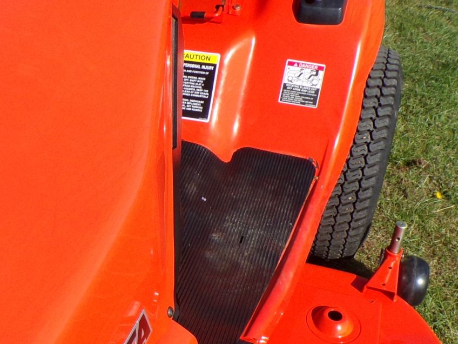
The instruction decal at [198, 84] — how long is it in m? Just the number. 0.12
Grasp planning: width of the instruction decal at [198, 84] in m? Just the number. 0.06
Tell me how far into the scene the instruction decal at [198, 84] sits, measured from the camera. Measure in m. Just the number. 1.96
